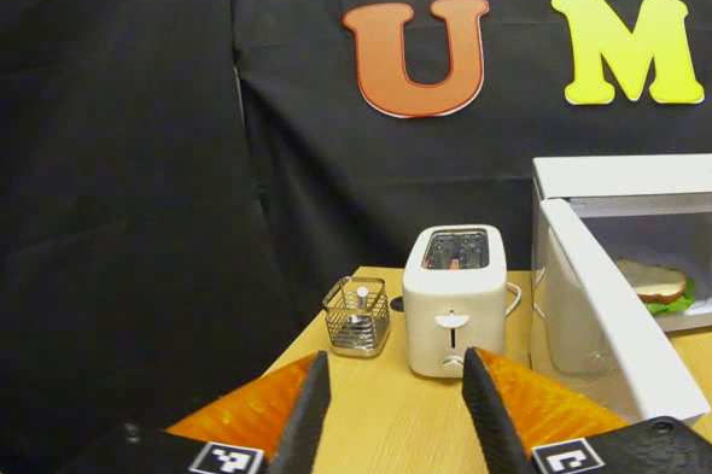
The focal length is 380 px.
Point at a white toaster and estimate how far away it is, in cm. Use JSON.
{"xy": [456, 297], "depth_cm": 37.6}
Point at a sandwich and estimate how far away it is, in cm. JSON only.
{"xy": [657, 285], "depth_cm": 41.1}
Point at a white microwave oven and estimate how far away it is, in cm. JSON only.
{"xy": [683, 175], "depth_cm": 41.3}
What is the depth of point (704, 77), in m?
0.62
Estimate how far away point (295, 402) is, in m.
0.10
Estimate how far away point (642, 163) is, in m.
0.51
